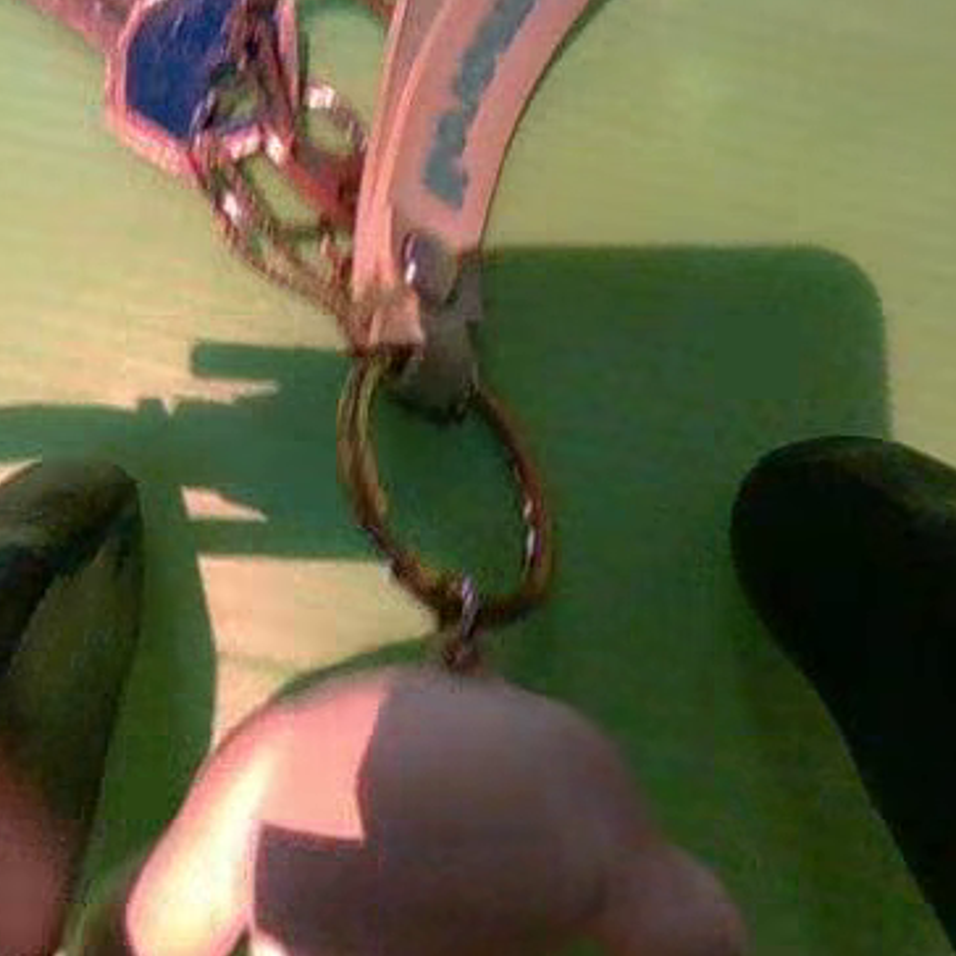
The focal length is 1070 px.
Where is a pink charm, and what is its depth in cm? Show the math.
Pixel: (411, 833)
Edge pixels: (135, 870), (707, 870)
Apparent size = 707 - 135 = 572 px
Physical size ≈ 4.6 cm
Distance = focal length · physical size / apparent size = 1070 · 4.6 / 572 = 8.6 cm
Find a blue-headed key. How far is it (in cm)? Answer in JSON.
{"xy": [158, 32], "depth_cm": 10.9}
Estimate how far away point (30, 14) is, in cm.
11.3
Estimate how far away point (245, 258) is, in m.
0.110
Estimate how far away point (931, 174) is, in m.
0.113
